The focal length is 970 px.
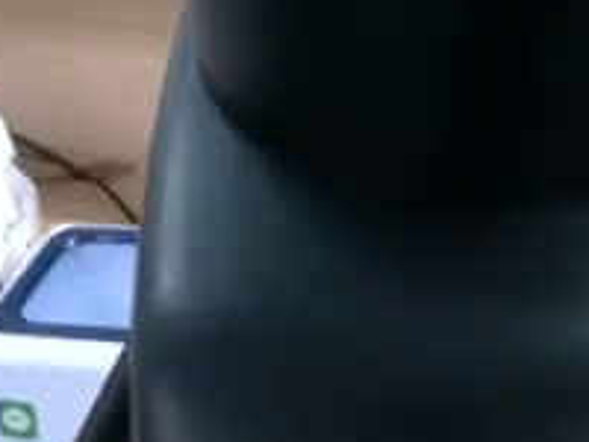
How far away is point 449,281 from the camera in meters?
0.052

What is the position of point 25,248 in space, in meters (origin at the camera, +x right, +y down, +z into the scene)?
(-0.152, 0.017, 0.552)

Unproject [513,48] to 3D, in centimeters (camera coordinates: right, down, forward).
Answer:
(1.1, -0.9, 5.0)

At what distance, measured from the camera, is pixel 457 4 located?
4.9 centimetres

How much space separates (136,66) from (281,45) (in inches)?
27.25

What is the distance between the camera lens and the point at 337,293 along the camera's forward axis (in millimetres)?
52

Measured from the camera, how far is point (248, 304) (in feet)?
0.170

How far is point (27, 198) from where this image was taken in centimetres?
58.6

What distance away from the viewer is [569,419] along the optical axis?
0.161 feet

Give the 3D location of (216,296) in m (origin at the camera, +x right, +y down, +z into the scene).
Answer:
(-0.004, 0.004, 0.052)

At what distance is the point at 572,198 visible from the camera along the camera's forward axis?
5.5 cm

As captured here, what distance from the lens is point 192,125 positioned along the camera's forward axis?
60 millimetres

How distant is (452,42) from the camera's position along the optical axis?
0.050 m
